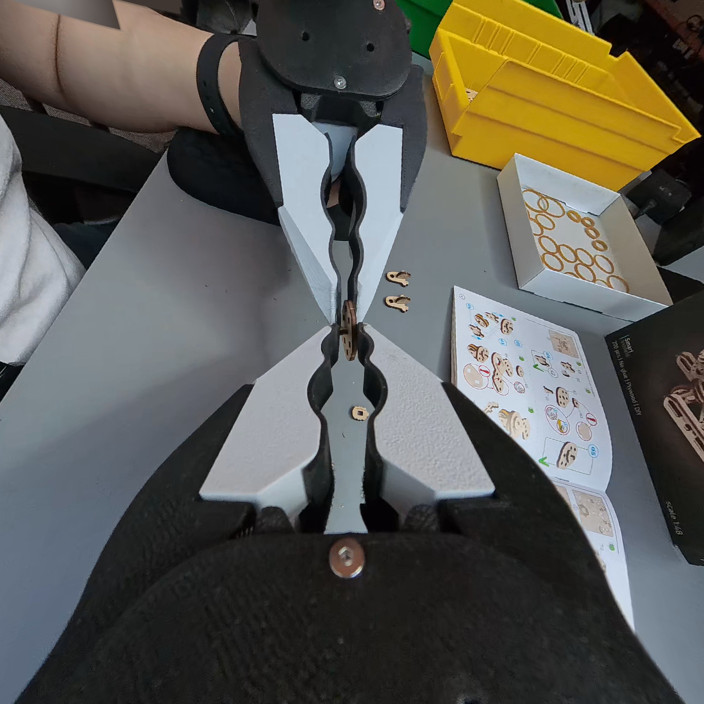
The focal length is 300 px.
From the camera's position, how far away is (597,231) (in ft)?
1.302

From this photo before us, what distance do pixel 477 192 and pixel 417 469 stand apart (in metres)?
0.395

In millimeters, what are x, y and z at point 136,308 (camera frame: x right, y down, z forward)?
(-141, -28, 194)

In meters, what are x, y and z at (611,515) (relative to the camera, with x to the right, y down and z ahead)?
(0.193, 0.122, 0.220)

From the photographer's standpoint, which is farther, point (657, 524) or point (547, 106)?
point (547, 106)

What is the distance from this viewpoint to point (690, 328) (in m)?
0.245

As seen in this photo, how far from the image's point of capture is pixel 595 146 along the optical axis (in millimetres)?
366

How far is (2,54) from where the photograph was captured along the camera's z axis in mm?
224

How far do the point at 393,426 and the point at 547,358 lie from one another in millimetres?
252

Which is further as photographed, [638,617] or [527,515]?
[638,617]

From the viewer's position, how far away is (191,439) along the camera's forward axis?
76 millimetres

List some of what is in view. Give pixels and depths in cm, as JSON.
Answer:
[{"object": "disc", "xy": [348, 335], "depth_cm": 15.2}, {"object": "worktop", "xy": [190, 304], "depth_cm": 20.5}]

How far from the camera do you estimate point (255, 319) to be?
21.3 cm

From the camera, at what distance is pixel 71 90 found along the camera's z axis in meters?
0.242

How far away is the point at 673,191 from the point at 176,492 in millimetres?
733

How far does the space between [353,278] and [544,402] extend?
196 mm

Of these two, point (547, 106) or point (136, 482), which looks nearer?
point (136, 482)

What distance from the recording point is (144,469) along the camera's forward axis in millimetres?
160
